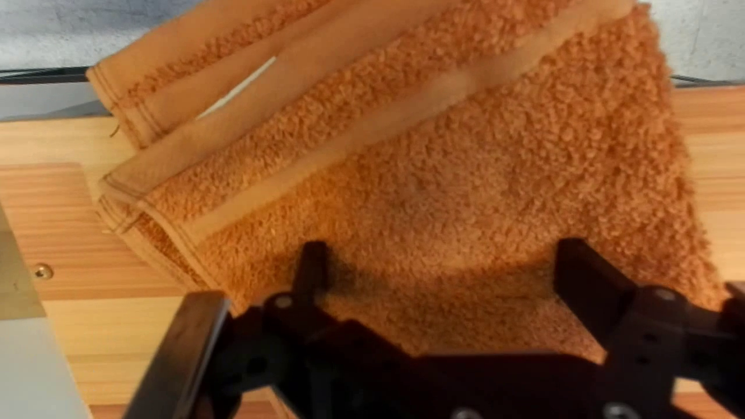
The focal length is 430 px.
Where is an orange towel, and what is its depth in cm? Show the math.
Pixel: (442, 192)
Opposite edges: (101, 179), (690, 179)
Size in the image = 690 - 101 = 589 px
Physical size ≈ 20.5 cm
Distance = focal length * physical size / size in the image = 430 * 20.5 / 589 = 15.0 cm
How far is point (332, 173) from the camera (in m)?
0.152
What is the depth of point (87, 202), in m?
0.169
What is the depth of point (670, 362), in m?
0.084
